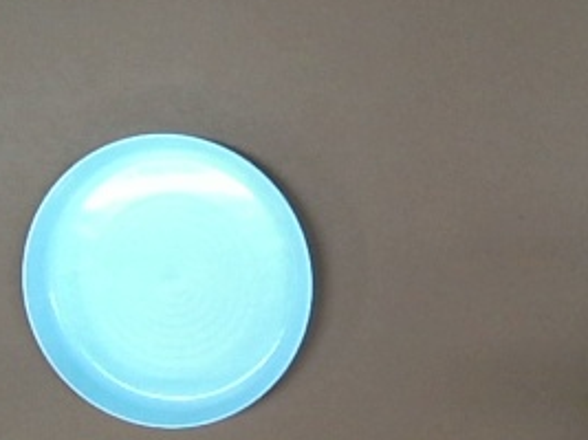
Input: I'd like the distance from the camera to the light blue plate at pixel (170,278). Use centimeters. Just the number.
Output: 54.4
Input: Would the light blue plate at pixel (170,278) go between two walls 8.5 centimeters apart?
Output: No
